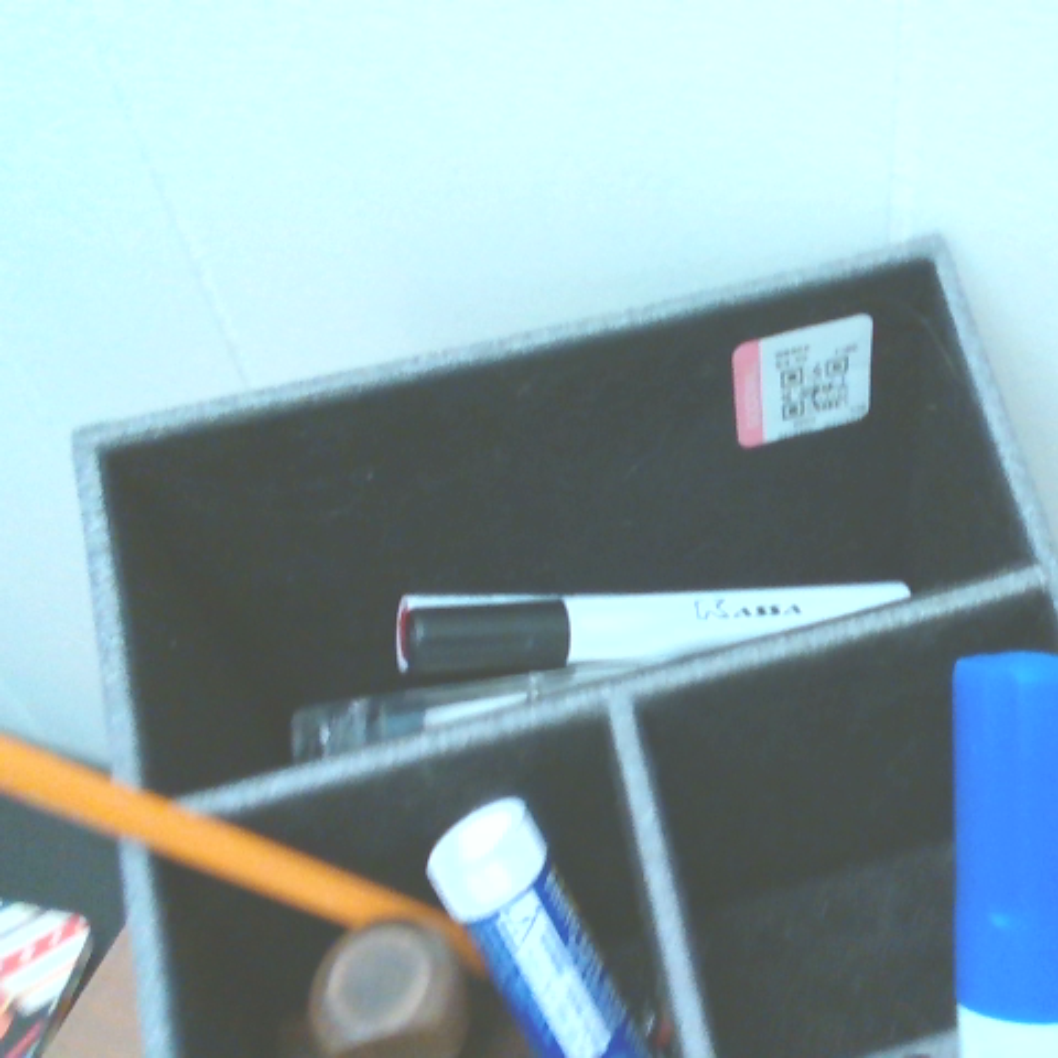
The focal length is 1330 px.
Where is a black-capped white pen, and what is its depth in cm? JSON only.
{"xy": [642, 629], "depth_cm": 32.3}
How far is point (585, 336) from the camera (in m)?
0.29
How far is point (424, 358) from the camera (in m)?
0.28
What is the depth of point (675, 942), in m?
0.25
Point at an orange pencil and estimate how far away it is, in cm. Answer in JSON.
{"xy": [201, 847], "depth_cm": 24.6}
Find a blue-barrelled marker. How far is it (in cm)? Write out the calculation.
Pixel: (534, 929)
Edges: (490, 970), (580, 923)
Size in pixels = sqrt((580 - 490)**2 + (970 - 923)**2) = 102 px
True size ~ 2.1 cm
Depth = focal length * true size / size in pixels = 1330 * 2.1 / 102 = 27.4 cm
